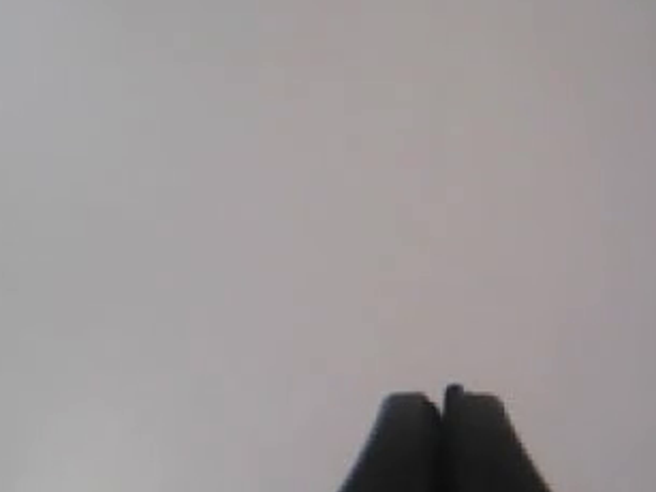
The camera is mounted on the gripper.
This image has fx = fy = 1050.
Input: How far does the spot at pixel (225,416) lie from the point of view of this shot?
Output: 0.409 m from the camera.
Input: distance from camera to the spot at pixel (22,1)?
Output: About 0.494 m.
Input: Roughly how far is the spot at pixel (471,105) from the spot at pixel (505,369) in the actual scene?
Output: The distance is about 0.118 m.
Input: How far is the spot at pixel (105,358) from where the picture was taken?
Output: The camera is 0.423 m from the spot at pixel (105,358).
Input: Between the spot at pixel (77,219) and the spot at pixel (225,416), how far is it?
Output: Roughly 0.106 m in a straight line.
